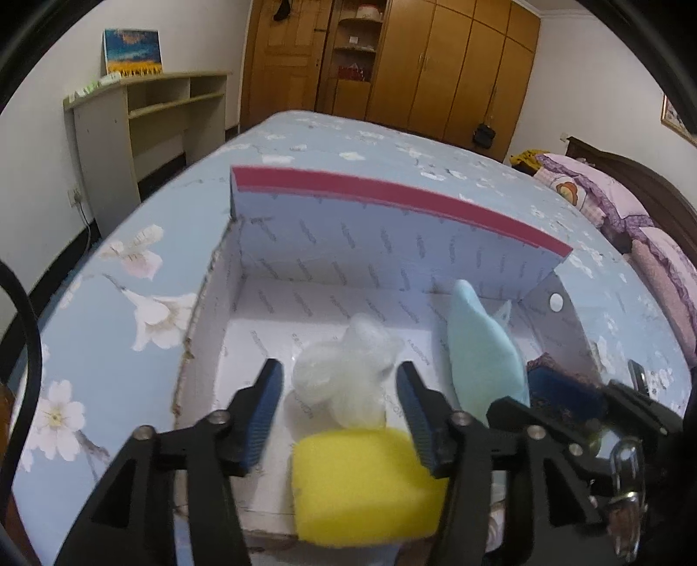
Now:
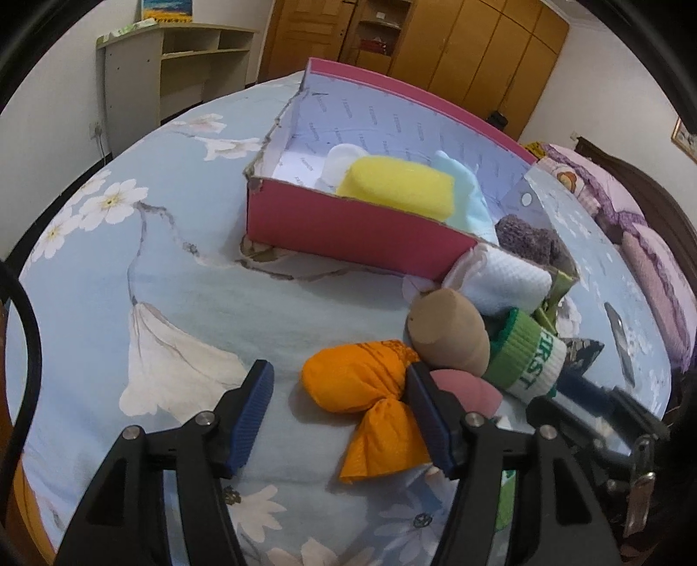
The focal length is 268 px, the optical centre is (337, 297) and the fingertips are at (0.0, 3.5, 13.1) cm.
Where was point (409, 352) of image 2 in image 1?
out of view
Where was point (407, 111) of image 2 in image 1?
[399, 221]
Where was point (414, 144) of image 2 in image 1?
[412, 263]
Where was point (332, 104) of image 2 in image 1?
[283, 230]
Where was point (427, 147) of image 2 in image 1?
[432, 264]
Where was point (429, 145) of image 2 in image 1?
[435, 262]
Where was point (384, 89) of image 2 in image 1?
[358, 197]
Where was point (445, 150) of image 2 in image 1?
[463, 272]
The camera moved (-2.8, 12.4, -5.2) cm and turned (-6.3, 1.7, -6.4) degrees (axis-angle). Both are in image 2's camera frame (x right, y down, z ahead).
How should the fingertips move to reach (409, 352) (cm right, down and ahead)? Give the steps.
Match in image 1: out of view, so can't triangulate
Estimated depth ≈ 11.8 cm
Right of the camera ≈ 3.3 cm
Down from the camera ≈ 2.5 cm
Offset = (right, down, depth) - fingertips = (3.3, 2.5, 11.8) - (0.0, 3.5, 13.1) = (3.3, -1.0, -1.3) cm
Between the fingers? maybe
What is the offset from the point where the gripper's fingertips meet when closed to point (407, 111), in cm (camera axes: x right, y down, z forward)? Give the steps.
Match in image 1: (399, 221)
Lens distortion: too large to triangulate
Estimated depth ≈ 21.2 cm
Right of the camera ≈ 7.0 cm
Down from the camera ≈ -18.5 cm
Offset = (right, down, depth) - fingertips = (7.0, -18.5, 21.2) - (0.0, 3.5, 13.1) = (7.0, -22.0, 8.1) cm
Between the fingers? no
